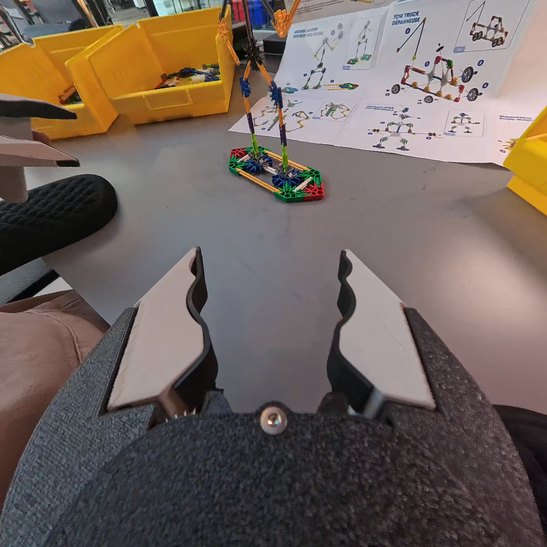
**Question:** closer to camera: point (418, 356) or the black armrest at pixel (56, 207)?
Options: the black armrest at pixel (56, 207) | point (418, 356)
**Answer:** point (418, 356)

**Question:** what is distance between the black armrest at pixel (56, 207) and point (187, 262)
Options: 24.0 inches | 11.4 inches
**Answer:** 11.4 inches

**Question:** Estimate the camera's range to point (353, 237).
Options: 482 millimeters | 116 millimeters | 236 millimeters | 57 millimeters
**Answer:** 236 millimeters

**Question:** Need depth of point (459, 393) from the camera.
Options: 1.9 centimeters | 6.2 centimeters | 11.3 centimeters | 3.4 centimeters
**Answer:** 6.2 centimeters

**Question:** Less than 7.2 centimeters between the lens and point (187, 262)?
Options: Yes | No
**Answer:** No

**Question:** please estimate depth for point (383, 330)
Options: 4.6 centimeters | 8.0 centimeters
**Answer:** 8.0 centimeters

